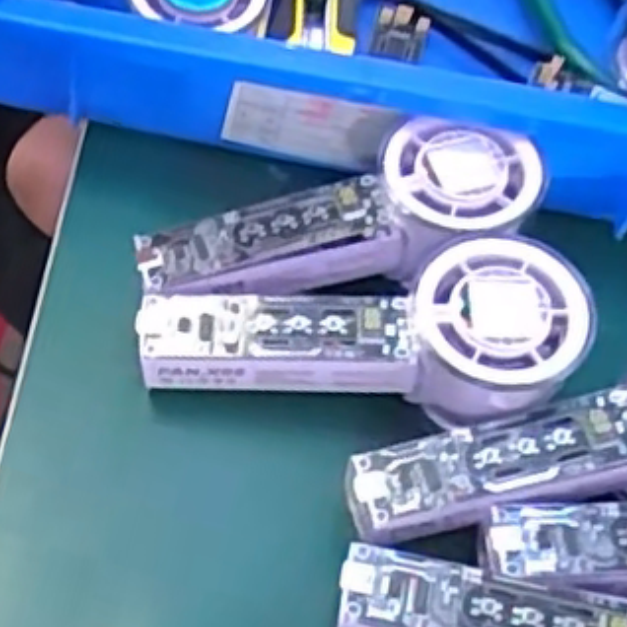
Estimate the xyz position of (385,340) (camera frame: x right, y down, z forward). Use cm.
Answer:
(2.3, 0.9, 38.1)

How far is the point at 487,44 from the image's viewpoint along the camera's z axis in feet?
1.710

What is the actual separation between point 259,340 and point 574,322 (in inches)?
4.06

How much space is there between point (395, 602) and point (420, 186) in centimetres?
14.5

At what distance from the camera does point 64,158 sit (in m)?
0.601

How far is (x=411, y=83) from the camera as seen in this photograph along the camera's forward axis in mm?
404

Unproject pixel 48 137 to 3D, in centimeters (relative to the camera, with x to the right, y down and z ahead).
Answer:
(-14.7, -9.8, 59.7)

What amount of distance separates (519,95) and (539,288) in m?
0.071

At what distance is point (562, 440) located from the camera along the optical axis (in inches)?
14.75

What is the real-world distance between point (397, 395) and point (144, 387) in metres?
0.091

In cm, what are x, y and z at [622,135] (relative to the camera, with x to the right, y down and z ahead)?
(10.8, -6.4, 41.1)

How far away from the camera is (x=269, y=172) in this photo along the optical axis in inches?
18.51

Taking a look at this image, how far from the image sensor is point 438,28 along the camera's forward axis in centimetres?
51.8

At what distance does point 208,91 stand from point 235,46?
1.18 inches

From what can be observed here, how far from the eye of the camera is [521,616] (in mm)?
344

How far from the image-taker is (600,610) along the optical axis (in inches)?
13.66

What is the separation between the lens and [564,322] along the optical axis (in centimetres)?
38.3

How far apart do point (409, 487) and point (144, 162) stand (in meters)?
0.191
